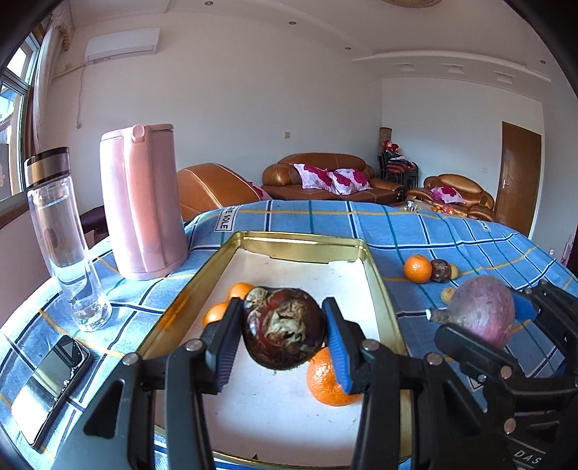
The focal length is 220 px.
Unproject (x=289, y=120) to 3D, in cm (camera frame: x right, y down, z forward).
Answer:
(9.6, -170.7, 263.5)

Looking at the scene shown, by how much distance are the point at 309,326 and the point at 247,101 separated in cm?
280.1

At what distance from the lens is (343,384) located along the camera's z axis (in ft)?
0.23

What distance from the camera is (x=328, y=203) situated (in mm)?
425

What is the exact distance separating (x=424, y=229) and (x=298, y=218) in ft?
0.84

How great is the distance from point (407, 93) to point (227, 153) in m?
3.79

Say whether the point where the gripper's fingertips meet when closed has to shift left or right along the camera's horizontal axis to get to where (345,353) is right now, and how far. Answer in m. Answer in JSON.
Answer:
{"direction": "right", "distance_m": 0.024}

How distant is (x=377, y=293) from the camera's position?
8.86 inches

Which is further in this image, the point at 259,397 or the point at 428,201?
the point at 428,201

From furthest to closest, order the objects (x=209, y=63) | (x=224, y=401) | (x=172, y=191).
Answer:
(x=209, y=63), (x=172, y=191), (x=224, y=401)

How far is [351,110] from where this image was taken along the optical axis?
10.461ft

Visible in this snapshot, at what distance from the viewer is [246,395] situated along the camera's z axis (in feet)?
0.47

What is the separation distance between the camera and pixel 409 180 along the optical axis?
135.73 inches

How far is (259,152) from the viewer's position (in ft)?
8.42

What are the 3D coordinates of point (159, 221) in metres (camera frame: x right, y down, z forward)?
(-0.176, -0.037, 0.278)

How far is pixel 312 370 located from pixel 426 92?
4908 millimetres

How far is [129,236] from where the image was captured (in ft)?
0.86

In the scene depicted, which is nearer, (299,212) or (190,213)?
(299,212)

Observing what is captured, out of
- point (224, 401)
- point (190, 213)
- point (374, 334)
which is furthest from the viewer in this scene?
point (190, 213)

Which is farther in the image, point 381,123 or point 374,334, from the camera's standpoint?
point 381,123

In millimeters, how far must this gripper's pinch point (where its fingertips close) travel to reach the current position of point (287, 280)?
165

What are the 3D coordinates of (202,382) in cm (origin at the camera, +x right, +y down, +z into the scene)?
(-2.9, 4.8, 6.4)

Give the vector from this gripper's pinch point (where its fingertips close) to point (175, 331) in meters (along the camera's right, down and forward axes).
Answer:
(-0.100, 0.044, 0.048)

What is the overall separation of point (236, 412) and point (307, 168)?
2.58 meters

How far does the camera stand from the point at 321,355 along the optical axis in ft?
0.47

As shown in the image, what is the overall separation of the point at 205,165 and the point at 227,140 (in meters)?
1.17

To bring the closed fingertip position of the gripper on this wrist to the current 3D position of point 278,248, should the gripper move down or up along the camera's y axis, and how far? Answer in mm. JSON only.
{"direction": "up", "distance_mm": 32}
